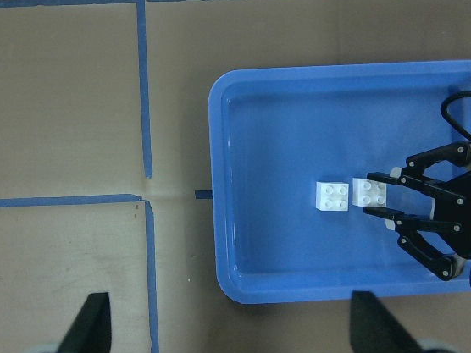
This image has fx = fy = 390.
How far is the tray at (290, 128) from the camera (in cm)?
44.2
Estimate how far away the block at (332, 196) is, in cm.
45.3
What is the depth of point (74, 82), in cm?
47.3
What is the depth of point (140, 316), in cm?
47.6
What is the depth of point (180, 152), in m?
0.475
